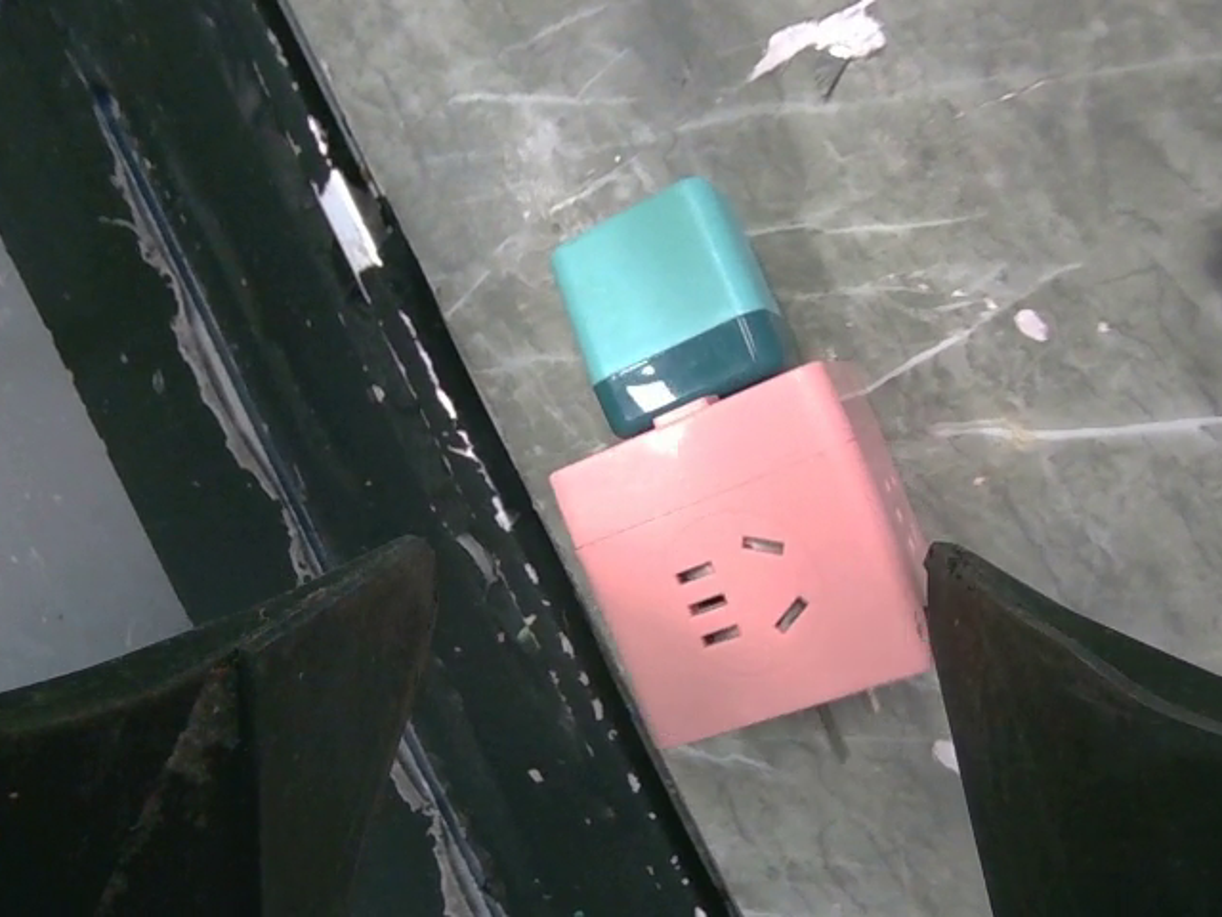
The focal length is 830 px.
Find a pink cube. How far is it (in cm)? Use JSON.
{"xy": [741, 524], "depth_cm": 15.2}
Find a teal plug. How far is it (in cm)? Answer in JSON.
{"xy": [678, 325], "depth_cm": 17.1}
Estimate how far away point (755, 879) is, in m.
0.22
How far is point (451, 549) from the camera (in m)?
0.24
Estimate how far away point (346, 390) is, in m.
0.24
